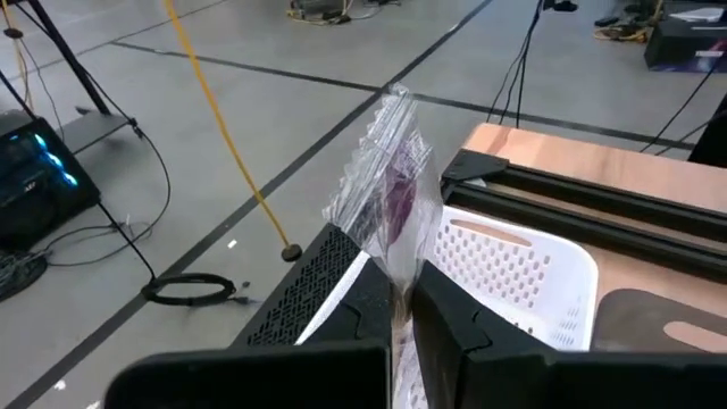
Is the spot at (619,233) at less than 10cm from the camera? no
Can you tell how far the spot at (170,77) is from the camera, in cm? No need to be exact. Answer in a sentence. From the lens, the spot at (170,77) is about 305cm away.
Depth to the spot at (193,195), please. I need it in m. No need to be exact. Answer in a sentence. Along the camera's viewing axis, the spot at (193,195) is 1.84m out.
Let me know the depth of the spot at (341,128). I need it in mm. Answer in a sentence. Seen from the camera, the spot at (341,128) lies at a depth of 2177mm.
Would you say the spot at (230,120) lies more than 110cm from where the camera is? yes
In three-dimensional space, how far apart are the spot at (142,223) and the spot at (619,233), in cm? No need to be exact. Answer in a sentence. The distance from the spot at (142,223) to the spot at (619,233) is 190cm.
